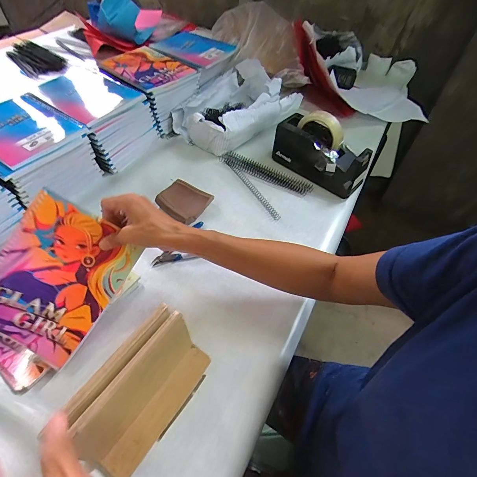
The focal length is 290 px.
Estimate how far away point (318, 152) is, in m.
0.57
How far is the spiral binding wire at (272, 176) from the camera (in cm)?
64.6
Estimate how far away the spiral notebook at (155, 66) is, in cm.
69.2
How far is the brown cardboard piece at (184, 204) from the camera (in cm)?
57.2
